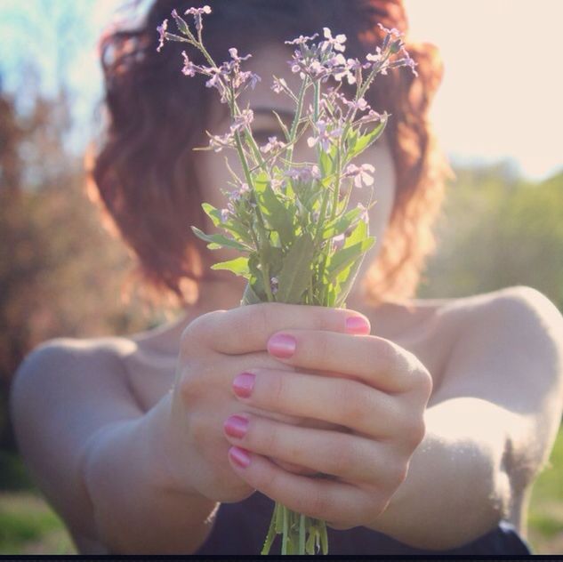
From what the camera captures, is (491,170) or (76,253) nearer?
(76,253)

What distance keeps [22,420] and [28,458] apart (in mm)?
79

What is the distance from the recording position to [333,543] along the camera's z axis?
3.86ft

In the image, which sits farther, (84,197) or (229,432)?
(84,197)

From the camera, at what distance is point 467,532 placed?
39.4 inches

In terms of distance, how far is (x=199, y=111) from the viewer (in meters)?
1.44

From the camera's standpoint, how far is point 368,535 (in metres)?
1.20

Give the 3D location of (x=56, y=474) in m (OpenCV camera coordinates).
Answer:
(-0.39, 0.34, 1.32)

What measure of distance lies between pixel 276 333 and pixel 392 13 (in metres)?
0.83

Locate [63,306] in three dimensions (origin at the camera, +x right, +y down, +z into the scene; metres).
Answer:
(-1.54, 0.18, 5.34)

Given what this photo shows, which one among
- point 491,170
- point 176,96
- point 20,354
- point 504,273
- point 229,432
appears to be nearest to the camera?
point 229,432

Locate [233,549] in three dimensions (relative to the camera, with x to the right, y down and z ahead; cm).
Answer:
(-8, 44, 123)

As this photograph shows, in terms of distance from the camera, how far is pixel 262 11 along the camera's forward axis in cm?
134

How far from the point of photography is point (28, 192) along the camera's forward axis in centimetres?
535

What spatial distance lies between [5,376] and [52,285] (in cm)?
69

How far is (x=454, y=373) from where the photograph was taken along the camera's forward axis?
130 cm

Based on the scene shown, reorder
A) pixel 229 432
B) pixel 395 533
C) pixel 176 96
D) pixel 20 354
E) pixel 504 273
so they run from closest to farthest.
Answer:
pixel 229 432 → pixel 395 533 → pixel 176 96 → pixel 20 354 → pixel 504 273

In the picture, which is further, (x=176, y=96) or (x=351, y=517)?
(x=176, y=96)

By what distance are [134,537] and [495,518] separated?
50cm

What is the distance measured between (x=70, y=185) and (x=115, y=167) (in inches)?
157

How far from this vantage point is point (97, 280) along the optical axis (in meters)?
5.45

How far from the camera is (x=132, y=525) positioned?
1.02 meters

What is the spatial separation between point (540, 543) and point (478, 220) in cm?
395
